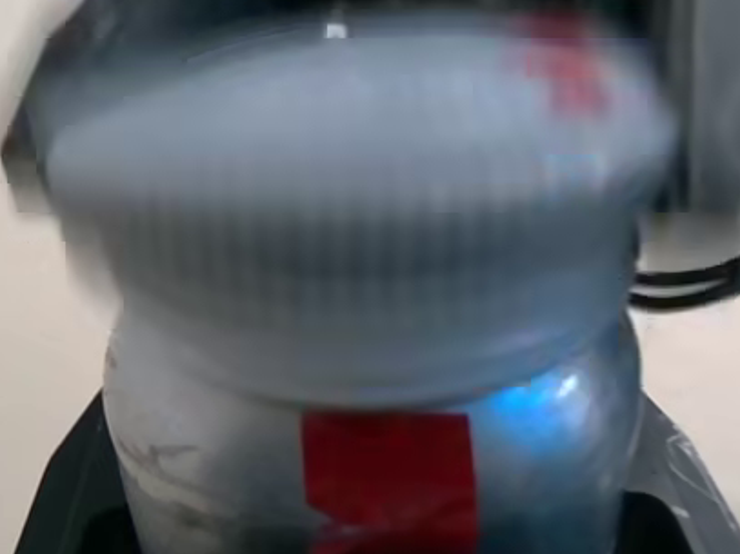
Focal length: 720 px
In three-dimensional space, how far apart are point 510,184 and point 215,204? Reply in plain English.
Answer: About 2.5 centimeters.
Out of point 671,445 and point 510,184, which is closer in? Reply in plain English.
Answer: Closer: point 510,184
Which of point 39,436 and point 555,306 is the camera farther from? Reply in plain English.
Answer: Looks like point 39,436.
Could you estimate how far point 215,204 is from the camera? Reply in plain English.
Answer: Approximately 6.1 centimeters.
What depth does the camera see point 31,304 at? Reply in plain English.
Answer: It's roughly 30.8 centimeters from the lens.
